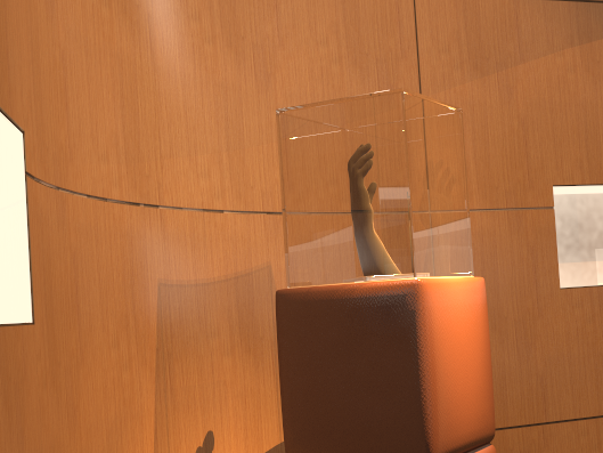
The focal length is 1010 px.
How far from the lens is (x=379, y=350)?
2609 millimetres

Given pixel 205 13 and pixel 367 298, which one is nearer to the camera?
pixel 367 298

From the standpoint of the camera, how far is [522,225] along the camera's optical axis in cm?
385

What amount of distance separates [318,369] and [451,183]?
66 cm

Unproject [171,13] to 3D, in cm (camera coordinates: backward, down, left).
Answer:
(-317, -65, 39)

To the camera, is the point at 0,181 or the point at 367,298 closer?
the point at 0,181

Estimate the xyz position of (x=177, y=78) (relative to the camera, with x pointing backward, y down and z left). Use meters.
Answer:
(-3.17, -0.45, 0.38)

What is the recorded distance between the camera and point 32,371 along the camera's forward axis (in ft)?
6.95

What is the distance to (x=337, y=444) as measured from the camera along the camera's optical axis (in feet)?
8.76

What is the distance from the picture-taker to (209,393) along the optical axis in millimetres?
3139

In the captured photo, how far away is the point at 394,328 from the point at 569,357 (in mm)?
1519

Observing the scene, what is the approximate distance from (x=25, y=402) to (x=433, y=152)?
1.30 metres

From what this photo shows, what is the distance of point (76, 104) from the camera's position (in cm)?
266

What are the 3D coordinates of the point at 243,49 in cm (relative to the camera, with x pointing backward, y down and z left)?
(-342, -59, 19)

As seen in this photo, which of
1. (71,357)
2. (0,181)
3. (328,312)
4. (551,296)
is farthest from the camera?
(551,296)

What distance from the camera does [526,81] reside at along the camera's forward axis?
391 cm

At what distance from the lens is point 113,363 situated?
273 centimetres

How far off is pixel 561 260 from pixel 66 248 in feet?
6.90

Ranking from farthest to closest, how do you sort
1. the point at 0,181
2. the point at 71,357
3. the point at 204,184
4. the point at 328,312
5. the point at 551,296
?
the point at 551,296 > the point at 204,184 > the point at 328,312 > the point at 71,357 > the point at 0,181

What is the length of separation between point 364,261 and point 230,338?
72 centimetres

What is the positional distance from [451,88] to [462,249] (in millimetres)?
1108

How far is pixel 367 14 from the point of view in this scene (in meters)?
3.74

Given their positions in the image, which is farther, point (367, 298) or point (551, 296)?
point (551, 296)
